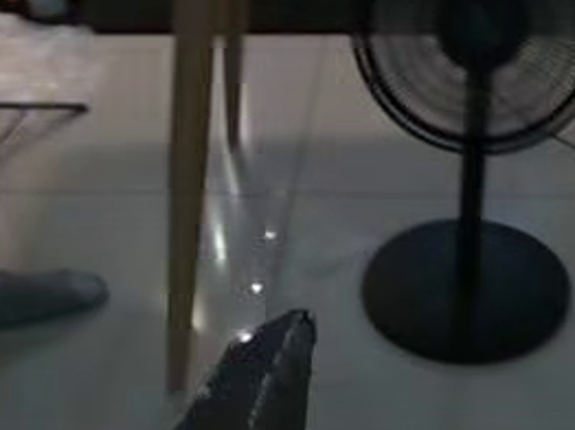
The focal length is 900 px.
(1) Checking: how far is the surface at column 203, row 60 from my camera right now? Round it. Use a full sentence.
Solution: The estimated depth of the surface at column 203, row 60 from the camera is 99 centimetres.
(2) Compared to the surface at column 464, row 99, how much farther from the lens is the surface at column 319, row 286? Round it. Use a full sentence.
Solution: Behind the surface at column 464, row 99, at a greater camera distance, sits the surface at column 319, row 286, by 29 centimetres.
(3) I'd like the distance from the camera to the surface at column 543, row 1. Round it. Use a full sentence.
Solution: In this image, the depth of the surface at column 543, row 1 is roughly 104 centimetres.
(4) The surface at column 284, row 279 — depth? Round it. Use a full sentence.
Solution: Along the camera's viewing axis, the surface at column 284, row 279 is 138 centimetres out.
